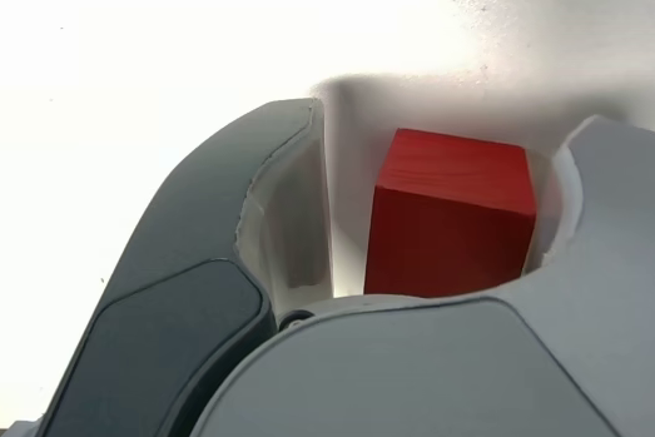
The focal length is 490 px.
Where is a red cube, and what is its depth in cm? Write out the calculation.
Position in the image: (453, 209)
Edge pixels: (372, 209), (533, 226)
Apparent size = sqrt((533 - 372)^2 + (226 - 209)^2) = 162 px
Real size ≈ 3.9 cm
Distance from the camera = focal length * real size / apparent size = 490 * 3.9 / 162 = 11.8 cm
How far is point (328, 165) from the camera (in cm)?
17.3
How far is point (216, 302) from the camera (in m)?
0.069
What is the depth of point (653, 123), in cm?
13.5
